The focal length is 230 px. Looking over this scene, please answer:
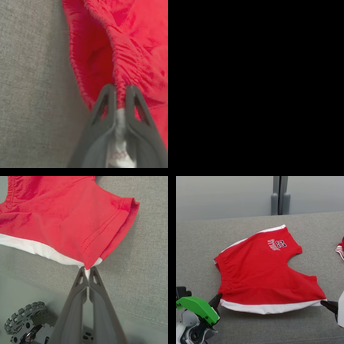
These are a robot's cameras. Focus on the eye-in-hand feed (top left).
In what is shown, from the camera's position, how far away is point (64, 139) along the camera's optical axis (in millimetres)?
168

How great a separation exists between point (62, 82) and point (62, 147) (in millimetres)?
47

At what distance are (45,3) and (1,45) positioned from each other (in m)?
0.050

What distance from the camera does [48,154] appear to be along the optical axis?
6.37 inches

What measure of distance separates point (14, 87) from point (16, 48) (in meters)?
0.026

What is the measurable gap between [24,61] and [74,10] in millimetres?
60

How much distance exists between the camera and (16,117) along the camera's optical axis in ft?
0.505

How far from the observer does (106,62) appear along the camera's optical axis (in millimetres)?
172

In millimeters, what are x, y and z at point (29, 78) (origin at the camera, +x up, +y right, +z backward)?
(4, -37, -162)

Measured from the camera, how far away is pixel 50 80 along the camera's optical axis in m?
0.169

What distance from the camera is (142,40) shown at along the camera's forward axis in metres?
0.209

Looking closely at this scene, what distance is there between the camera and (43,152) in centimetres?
16.0

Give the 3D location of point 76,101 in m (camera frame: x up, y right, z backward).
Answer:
(-0.014, -0.005, -0.179)

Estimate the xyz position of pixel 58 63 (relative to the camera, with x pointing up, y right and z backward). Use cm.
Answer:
(1.6, -1.9, -17.6)

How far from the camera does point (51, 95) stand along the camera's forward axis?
0.552 feet

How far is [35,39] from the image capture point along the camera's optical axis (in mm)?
169

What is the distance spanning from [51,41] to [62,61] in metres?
0.017
